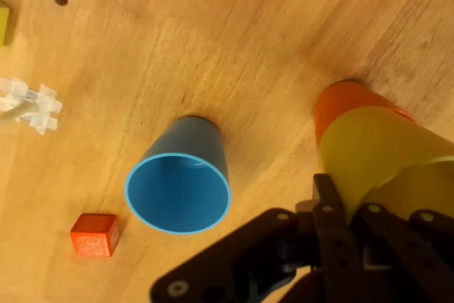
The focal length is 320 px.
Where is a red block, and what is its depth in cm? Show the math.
Position in the image: (95, 235)
Opposite edges: (94, 256), (95, 213)
Apparent size = sqrt((95 - 94)**2 + (256 - 213)**2) = 43 px
True size ~ 4.6 cm
Depth = focal length * true size / apparent size = 320 * 4.6 / 43 = 34.2 cm
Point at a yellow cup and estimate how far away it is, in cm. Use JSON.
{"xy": [375, 134], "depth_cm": 16.0}
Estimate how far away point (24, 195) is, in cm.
32.9
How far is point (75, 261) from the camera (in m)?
0.387
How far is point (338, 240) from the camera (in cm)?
9.9
